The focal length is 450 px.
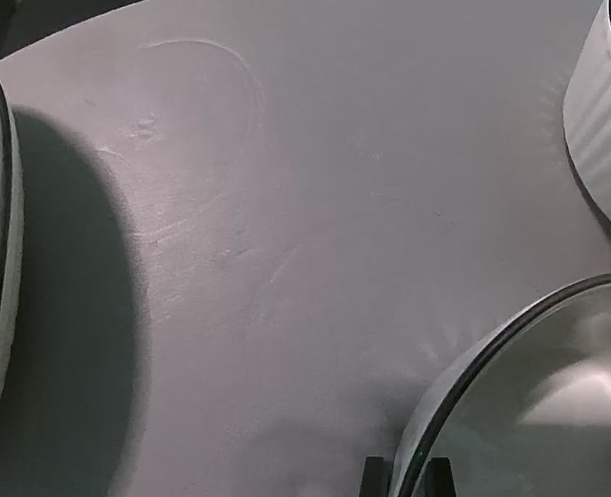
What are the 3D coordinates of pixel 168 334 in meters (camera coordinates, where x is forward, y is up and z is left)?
(0.138, -0.026, 0.045)

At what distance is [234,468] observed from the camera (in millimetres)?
129

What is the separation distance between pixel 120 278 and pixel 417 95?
0.121 meters

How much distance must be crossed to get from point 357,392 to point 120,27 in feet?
0.588

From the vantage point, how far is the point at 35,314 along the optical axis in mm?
142

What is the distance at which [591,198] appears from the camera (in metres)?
0.143

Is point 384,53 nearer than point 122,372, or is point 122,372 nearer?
point 122,372

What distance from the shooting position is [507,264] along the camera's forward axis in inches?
5.46

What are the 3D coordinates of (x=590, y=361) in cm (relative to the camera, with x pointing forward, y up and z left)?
(11.0, -3.1, -8.5)

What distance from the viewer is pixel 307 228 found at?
144 millimetres

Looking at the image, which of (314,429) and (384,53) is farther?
(384,53)

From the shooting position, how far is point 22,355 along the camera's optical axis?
5.48 inches

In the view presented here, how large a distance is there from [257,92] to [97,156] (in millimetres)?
63

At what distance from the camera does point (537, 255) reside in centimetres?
13.9

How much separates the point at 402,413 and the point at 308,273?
0.175ft

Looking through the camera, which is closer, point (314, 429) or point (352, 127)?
point (314, 429)

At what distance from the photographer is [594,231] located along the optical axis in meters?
0.140

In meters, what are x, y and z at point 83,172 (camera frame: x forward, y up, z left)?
(0.152, 0.033, 0.084)

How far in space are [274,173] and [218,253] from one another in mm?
32

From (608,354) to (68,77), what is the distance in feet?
0.742

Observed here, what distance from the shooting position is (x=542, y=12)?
0.537 ft
